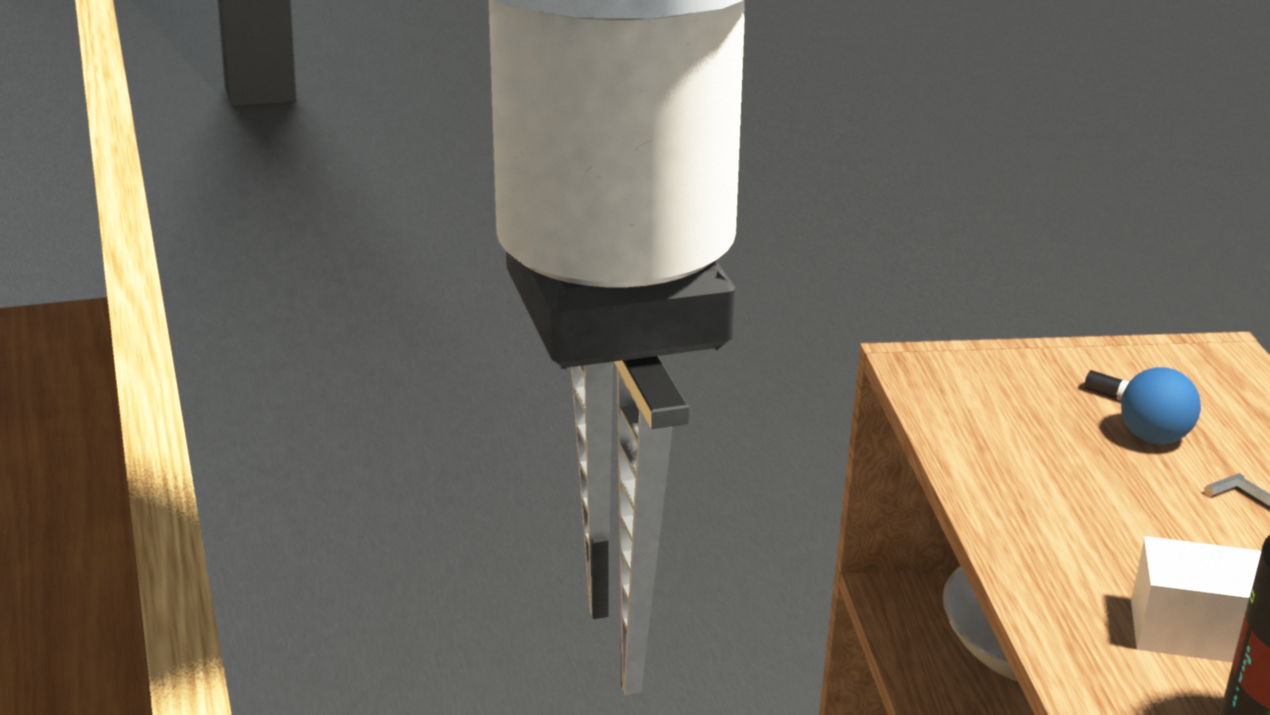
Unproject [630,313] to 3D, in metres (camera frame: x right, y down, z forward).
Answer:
(-0.001, -0.012, 0.467)

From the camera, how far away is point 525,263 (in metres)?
0.469

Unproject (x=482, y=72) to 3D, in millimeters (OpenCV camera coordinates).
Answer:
(-364, -679, 4165)

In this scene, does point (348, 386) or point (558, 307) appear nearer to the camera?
point (558, 307)

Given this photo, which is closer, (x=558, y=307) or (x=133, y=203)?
(x=558, y=307)

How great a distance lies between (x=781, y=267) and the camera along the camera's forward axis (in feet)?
10.799

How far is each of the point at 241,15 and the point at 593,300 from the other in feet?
11.582

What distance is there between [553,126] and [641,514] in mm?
116

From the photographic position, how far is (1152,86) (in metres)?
4.250

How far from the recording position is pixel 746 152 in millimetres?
3782

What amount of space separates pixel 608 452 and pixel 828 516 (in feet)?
6.713

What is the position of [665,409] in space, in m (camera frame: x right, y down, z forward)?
(0.008, 0.014, 0.457)

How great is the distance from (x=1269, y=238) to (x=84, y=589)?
293.3 centimetres

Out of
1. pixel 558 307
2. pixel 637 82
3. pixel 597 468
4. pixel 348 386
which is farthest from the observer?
pixel 348 386

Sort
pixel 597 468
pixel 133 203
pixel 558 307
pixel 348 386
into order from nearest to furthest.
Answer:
1. pixel 558 307
2. pixel 597 468
3. pixel 133 203
4. pixel 348 386

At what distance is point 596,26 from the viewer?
42.7cm

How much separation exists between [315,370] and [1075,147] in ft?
6.133

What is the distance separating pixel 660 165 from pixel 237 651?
191.7 cm

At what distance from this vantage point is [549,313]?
1.525ft

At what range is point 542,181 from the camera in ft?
1.484

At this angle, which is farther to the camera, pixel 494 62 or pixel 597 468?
pixel 597 468

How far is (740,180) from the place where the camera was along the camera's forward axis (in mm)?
3650

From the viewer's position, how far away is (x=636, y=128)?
0.440 metres
